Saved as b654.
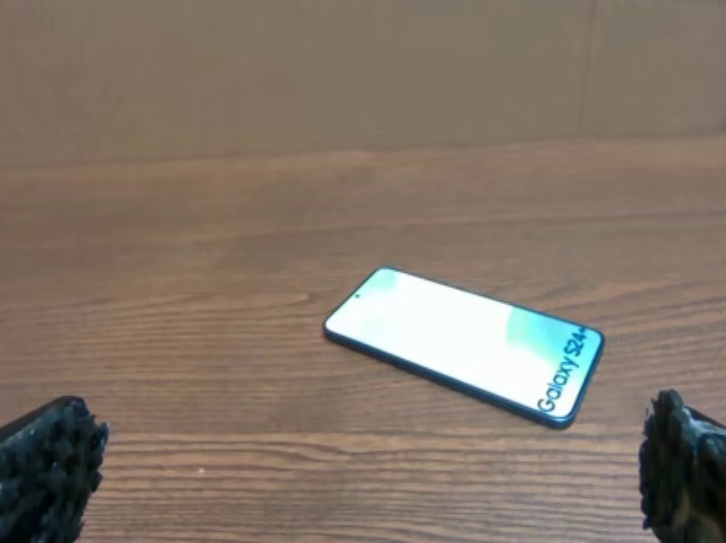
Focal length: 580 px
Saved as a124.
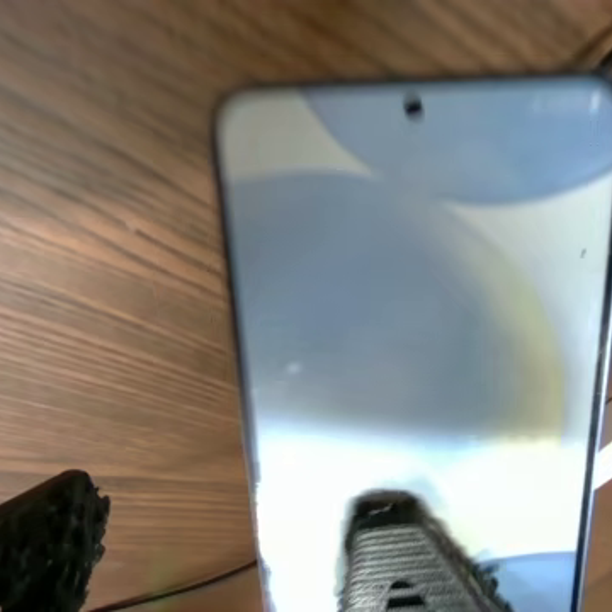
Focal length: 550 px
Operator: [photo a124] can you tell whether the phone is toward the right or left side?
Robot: right
